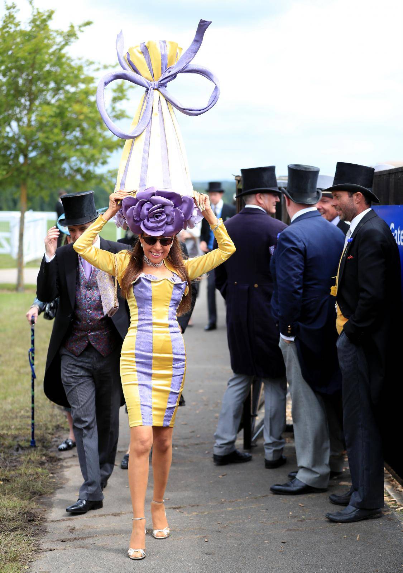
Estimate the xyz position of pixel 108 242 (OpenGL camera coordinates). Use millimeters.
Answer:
(-727, 340, -5543)

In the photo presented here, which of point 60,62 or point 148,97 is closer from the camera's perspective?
point 148,97

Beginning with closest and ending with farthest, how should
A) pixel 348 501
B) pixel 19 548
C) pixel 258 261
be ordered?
pixel 19 548 < pixel 348 501 < pixel 258 261

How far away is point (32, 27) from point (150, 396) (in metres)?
15.0

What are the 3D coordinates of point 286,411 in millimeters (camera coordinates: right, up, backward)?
(962, -1412, -8008)

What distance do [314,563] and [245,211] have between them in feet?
10.5

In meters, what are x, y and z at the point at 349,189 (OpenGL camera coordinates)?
(1.05, 0.69, -5.04)

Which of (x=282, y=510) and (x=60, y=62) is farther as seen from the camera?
(x=60, y=62)

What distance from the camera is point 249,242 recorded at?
6.29 m

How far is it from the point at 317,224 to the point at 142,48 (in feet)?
6.51

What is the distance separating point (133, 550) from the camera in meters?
4.42

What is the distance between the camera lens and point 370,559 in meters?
4.34

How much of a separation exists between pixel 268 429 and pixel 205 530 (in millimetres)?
1489

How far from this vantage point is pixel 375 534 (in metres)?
4.68

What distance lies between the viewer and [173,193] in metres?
4.46

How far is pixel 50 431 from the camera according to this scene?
283 inches

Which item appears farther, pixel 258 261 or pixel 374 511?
pixel 258 261

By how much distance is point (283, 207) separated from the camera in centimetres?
911

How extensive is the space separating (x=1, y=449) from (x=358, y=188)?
12.9 ft

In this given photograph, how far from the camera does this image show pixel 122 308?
18.0 ft

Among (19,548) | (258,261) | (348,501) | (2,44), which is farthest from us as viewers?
(2,44)

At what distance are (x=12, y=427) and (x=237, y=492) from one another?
106 inches

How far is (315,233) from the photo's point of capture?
5.62m
